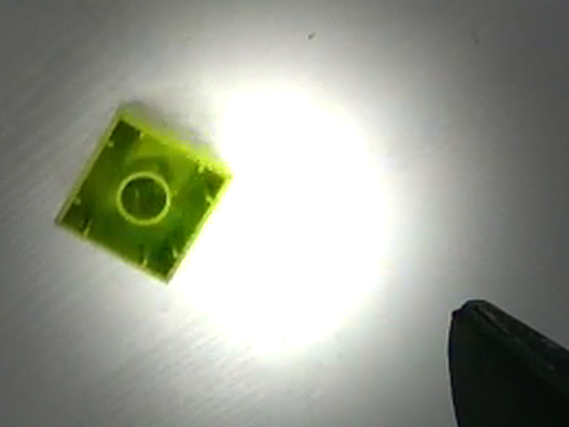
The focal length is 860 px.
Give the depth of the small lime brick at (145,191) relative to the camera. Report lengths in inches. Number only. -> 8.6
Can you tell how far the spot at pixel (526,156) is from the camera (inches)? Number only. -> 9.3
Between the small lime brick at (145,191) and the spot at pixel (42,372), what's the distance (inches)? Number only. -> 2.4
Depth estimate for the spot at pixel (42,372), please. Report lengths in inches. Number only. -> 9.2
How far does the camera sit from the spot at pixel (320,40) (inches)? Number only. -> 8.6
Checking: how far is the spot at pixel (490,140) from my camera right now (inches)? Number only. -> 9.2
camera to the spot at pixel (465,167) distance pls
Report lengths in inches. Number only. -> 9.2
